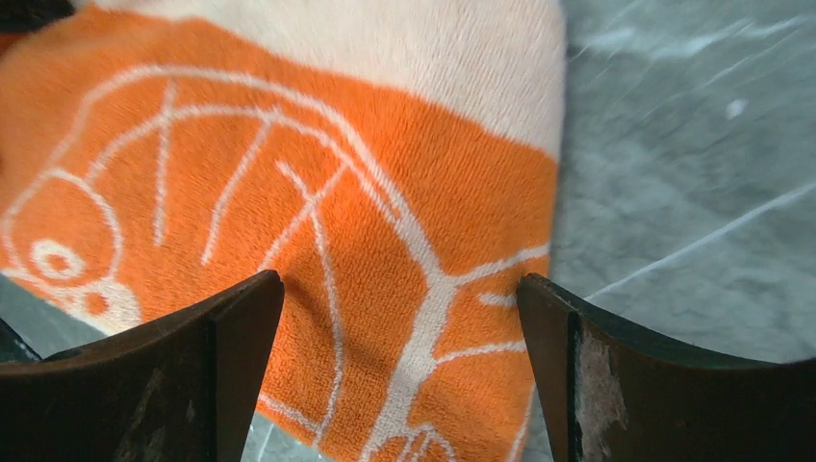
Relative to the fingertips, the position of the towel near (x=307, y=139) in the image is higher.
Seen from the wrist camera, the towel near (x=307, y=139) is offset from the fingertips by 3.5 cm to the left.
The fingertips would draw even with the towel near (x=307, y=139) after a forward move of 4.6 cm.
